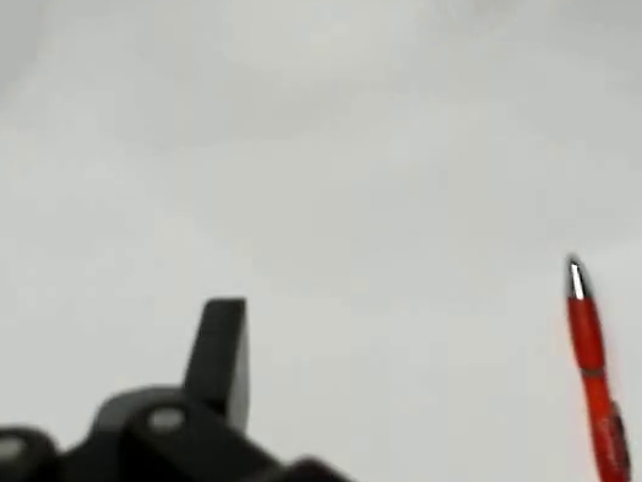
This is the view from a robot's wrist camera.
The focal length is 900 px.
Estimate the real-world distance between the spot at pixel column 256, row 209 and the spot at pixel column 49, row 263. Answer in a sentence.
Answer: The actual distance between the spot at pixel column 256, row 209 and the spot at pixel column 49, row 263 is close to 11.2 centimetres.
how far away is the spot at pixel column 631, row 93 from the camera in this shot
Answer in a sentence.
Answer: The camera sees the spot at pixel column 631, row 93 at a depth of 36.4 centimetres.
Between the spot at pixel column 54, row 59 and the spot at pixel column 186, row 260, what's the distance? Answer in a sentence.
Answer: The real-world distance between the spot at pixel column 54, row 59 and the spot at pixel column 186, row 260 is approximately 11.0 centimetres.
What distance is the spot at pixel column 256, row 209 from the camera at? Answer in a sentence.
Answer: Along the camera's viewing axis, the spot at pixel column 256, row 209 is 41.4 centimetres out.
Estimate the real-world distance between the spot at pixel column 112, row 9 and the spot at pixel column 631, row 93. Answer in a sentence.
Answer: As the crow flies, the spot at pixel column 112, row 9 to the spot at pixel column 631, row 93 is 22.0 centimetres.
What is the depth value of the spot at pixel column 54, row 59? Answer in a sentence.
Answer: The distance from the camera to the spot at pixel column 54, row 59 is 39.9 centimetres.
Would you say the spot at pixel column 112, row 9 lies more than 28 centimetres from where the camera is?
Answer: yes
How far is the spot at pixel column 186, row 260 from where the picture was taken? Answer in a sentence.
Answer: From the lens, the spot at pixel column 186, row 260 is about 43.2 centimetres away.
